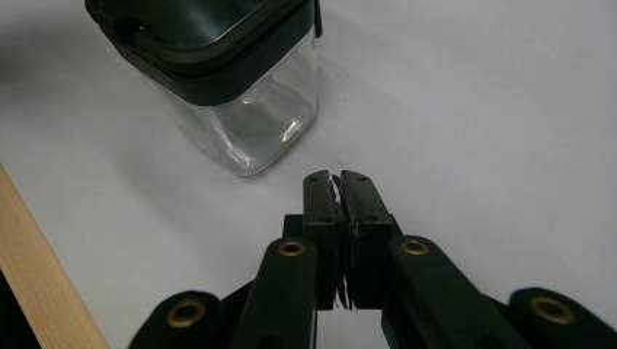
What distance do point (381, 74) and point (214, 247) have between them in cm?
15.0

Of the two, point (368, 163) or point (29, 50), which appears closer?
point (368, 163)

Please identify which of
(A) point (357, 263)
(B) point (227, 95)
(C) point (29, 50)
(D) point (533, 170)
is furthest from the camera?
(C) point (29, 50)

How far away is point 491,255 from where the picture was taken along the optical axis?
0.505 ft

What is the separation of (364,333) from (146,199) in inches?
5.44

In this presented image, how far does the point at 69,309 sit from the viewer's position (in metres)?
0.158

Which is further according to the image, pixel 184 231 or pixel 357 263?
pixel 184 231

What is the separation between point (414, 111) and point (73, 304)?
215 mm

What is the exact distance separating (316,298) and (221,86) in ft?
0.275

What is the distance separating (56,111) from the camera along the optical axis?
21.8 centimetres

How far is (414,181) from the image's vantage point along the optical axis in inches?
6.86

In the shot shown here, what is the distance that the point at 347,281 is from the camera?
0.257 feet

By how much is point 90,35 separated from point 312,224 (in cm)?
27.8

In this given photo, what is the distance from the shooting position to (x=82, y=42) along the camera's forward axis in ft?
0.814

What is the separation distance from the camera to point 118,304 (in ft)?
0.515

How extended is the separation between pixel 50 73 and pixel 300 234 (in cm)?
26.2

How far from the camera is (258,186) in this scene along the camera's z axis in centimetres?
18.1

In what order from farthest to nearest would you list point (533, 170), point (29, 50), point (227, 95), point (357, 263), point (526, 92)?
point (29, 50), point (526, 92), point (533, 170), point (227, 95), point (357, 263)

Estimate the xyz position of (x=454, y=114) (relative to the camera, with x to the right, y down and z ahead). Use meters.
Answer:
(0.089, -0.037, 0.192)

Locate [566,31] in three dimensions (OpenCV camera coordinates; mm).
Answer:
(177, -98, 215)

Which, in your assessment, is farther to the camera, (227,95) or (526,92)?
(526,92)

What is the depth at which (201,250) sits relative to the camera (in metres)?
0.166

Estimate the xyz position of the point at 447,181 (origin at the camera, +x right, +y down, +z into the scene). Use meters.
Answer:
(0.076, 0.004, 0.173)
